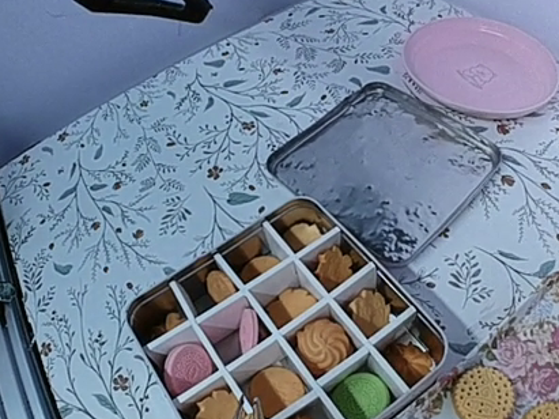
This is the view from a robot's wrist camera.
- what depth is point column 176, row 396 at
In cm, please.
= 31.3
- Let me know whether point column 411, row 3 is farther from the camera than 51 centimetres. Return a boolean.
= true
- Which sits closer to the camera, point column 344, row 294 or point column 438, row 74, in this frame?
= point column 344, row 294
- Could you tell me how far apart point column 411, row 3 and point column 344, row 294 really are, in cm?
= 51.6
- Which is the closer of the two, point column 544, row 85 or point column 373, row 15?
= point column 544, row 85
